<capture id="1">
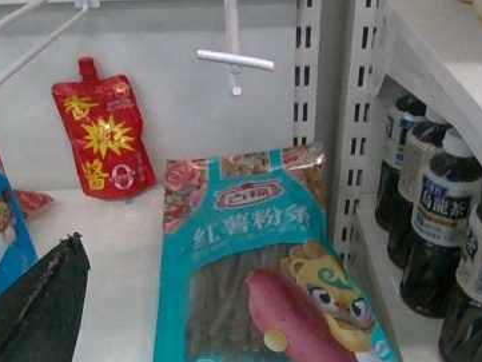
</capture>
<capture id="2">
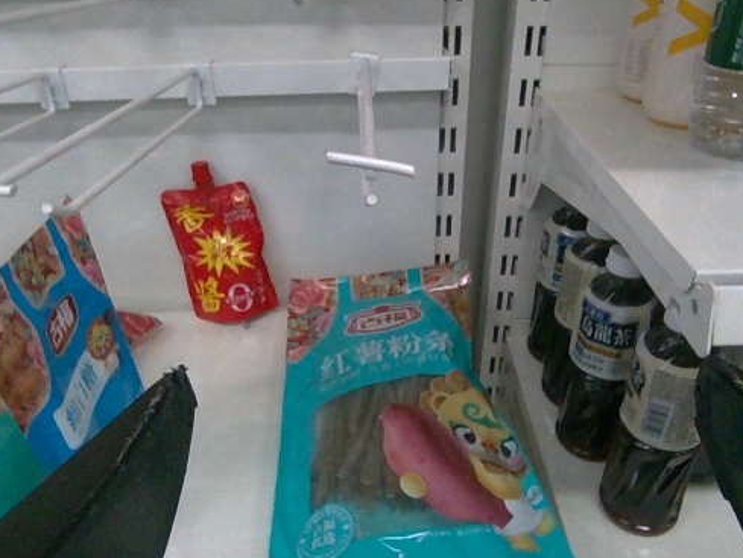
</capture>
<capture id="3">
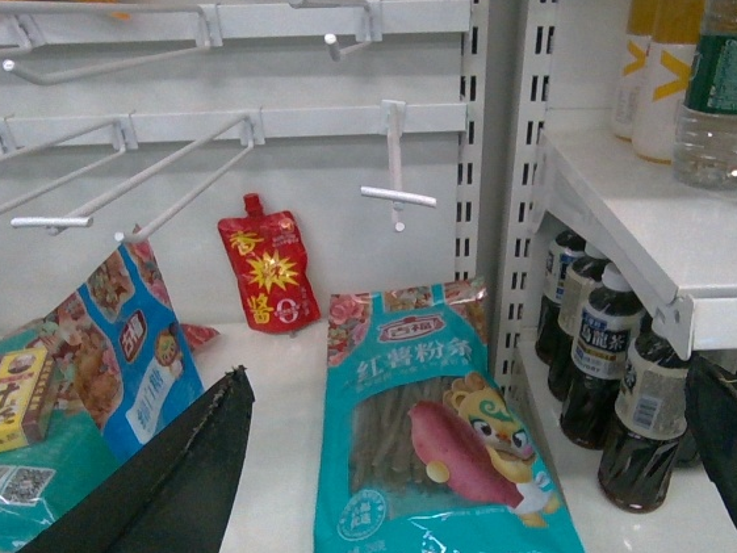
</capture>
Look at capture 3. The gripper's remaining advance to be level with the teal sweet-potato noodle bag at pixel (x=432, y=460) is 21.9 centimeters.
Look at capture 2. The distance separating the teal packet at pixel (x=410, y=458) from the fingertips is 36.2 centimeters.
